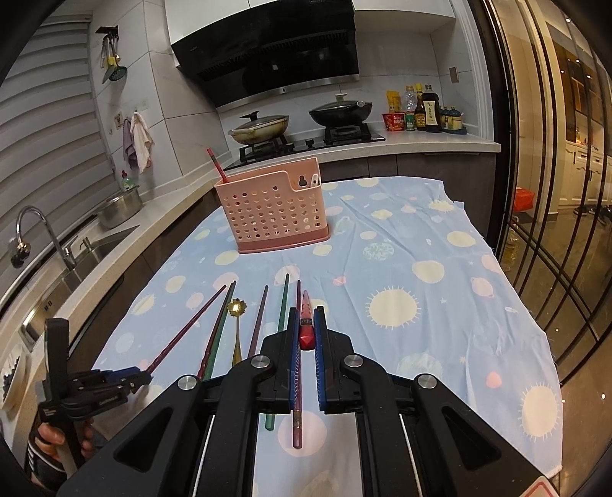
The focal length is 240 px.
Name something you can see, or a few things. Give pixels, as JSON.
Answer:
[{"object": "bright red chopstick", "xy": [306, 321]}]

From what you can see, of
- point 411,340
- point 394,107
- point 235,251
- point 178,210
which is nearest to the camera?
point 411,340

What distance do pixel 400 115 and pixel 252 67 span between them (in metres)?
0.863

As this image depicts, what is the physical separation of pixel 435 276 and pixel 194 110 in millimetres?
1367

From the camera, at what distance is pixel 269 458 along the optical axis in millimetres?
157

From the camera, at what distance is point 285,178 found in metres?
0.375

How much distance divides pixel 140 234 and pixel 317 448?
0.693m

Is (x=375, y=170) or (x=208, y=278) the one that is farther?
(x=375, y=170)

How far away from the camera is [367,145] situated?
2.781ft

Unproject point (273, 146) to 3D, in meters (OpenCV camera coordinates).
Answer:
(-0.179, -0.586, 1.159)

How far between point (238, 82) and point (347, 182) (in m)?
1.031

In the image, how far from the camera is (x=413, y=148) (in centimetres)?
80.2

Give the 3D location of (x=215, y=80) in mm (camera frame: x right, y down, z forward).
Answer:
(-526, -1017, 1008)

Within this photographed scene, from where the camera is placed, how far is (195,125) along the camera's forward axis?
1.046 meters

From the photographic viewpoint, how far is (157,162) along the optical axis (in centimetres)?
91.9

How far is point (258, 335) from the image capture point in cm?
28.7

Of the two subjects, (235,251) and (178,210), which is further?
(178,210)

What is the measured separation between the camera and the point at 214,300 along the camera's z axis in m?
0.360
